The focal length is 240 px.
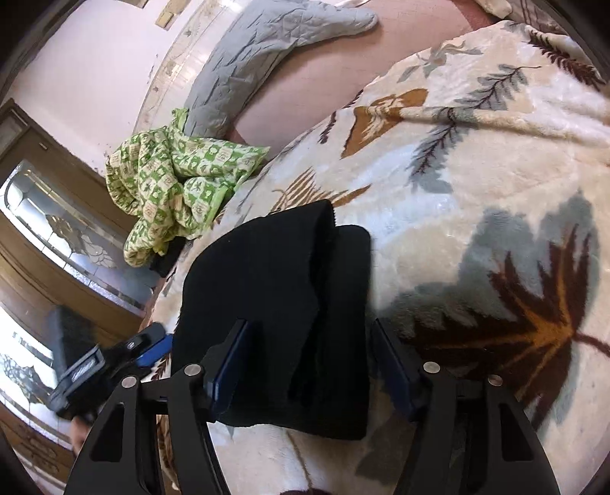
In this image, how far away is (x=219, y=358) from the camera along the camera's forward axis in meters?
0.083

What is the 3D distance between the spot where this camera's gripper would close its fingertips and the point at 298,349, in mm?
26

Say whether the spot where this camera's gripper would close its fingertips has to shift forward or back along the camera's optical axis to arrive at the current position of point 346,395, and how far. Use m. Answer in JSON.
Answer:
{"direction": "back", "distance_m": 0.033}

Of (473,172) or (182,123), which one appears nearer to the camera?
(473,172)

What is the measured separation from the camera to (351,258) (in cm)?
13.8

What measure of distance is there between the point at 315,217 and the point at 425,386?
10.4cm

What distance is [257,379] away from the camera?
0.107 meters

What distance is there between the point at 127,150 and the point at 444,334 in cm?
78.8

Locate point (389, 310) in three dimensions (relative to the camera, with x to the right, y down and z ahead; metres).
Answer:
(0.042, 0.026, 0.120)

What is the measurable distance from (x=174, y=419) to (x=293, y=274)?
3.67 inches

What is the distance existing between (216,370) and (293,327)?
4.6cm

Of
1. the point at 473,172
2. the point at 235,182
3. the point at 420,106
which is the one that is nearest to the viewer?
the point at 473,172

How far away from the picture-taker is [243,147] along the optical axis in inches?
19.32

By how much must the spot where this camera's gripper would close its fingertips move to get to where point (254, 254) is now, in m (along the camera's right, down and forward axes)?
(-0.039, -0.041, 0.023)

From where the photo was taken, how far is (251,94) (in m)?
0.445

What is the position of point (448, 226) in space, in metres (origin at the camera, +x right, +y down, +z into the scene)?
(0.079, -0.021, 0.117)

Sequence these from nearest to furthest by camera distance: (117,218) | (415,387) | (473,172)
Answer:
(415,387) < (473,172) < (117,218)

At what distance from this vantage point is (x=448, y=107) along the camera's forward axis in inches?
5.62

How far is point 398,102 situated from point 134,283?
1361 millimetres

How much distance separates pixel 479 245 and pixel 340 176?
162mm

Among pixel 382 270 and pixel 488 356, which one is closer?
pixel 488 356

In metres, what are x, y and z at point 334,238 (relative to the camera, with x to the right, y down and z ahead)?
(0.015, -0.016, 0.149)

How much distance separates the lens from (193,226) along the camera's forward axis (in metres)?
0.612

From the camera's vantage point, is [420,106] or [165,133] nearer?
[420,106]

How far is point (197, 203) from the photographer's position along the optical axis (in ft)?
1.689

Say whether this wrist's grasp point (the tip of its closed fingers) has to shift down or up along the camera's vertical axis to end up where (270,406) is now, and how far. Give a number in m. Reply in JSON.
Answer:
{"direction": "down", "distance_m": 0.034}

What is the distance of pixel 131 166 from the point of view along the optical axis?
1.630ft
